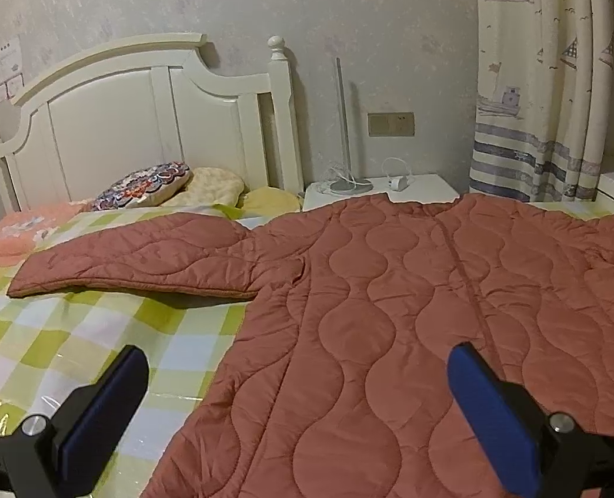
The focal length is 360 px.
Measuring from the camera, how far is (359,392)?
0.953ft

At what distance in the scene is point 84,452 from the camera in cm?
6.3

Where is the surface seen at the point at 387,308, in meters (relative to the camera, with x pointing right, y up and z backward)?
(0.090, -0.066, -0.394)

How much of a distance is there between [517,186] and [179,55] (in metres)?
1.275

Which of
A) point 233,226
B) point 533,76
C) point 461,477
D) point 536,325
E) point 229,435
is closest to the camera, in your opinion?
point 461,477

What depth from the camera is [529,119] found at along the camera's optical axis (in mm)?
887

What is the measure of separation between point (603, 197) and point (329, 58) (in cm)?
101.9

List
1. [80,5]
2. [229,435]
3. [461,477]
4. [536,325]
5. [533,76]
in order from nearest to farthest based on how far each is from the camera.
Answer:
[461,477] → [229,435] → [536,325] → [533,76] → [80,5]

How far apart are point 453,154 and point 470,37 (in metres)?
0.489

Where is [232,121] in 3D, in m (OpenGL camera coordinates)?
(-0.280, 0.480, -1.279)

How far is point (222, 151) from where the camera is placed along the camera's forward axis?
1.332 meters

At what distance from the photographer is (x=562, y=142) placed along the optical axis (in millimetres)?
744

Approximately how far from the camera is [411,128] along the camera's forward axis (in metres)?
1.299

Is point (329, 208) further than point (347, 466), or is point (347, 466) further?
point (329, 208)

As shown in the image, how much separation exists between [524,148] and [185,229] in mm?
988

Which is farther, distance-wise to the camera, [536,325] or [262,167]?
[262,167]

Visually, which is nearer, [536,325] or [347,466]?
[347,466]

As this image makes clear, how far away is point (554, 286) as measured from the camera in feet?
1.225

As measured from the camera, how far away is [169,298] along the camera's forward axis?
0.468m

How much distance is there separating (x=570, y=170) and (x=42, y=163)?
204.7cm

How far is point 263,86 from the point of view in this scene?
3.974ft

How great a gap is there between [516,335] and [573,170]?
0.597 metres

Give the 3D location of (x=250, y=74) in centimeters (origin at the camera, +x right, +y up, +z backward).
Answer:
(-21.0, 65.9, -123.6)
